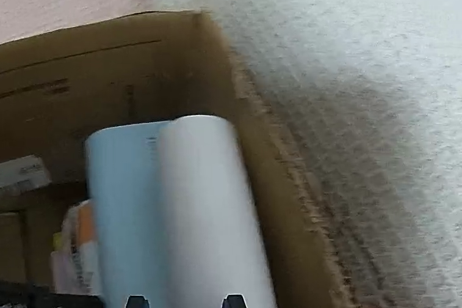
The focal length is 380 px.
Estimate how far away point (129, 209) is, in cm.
20.3
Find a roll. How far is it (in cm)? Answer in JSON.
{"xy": [215, 254], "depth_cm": 15.0}
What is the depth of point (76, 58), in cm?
21.4
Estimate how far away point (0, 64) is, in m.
0.200
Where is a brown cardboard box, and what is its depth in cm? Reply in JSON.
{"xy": [39, 94], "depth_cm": 22.6}
